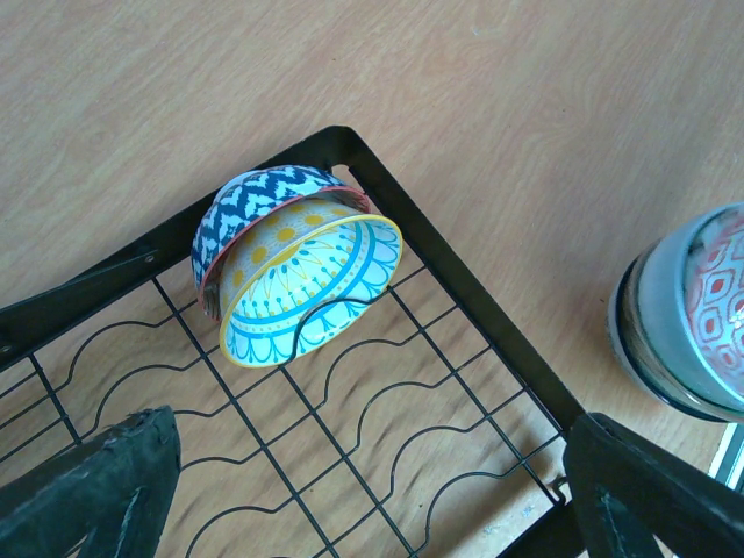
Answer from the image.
(1) Would turning the camera to the left make the blue patterned bowl at [254, 194] drift toward the edge of the frame?
Solution: no
(2) Is the blue patterned bowl at [254, 194]'s pixel x-coordinate less than half the image width?
Solution: yes
